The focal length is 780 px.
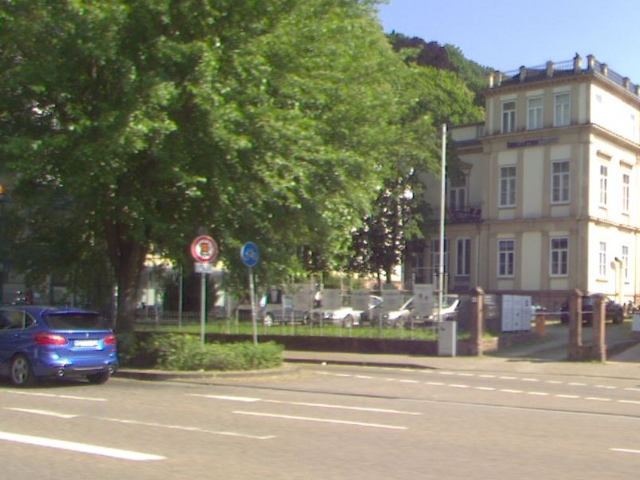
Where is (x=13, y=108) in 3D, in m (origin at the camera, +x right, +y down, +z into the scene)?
(-6.98, -2.92, 20.57)

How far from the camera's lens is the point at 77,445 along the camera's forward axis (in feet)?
28.3

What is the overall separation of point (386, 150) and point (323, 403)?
915 centimetres

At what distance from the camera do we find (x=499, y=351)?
25390 millimetres

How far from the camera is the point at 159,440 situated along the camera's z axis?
29.5 ft

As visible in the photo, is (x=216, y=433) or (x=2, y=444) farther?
(x=216, y=433)

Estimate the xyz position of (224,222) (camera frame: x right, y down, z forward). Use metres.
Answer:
(-2.25, -0.38, 20.30)

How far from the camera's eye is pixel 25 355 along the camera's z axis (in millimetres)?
16553

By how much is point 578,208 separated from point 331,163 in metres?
26.3

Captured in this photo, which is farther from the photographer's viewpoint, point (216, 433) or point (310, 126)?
point (310, 126)

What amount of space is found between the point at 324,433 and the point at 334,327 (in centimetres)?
1915

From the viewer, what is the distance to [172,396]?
46.6 ft

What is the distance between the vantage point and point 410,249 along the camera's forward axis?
49824mm

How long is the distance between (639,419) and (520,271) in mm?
34912

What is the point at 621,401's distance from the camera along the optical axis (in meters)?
13.3

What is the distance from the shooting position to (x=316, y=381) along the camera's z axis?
1727 cm

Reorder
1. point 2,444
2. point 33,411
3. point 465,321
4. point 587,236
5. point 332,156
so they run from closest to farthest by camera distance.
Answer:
point 2,444 < point 33,411 < point 332,156 < point 465,321 < point 587,236

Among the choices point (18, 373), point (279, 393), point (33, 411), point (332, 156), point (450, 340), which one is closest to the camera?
point (33, 411)

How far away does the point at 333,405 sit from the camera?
42.0ft

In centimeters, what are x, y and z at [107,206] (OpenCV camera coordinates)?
(-545, -81, 2249)

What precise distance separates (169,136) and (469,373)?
9055mm

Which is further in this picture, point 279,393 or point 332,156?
point 332,156

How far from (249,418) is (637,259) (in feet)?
136
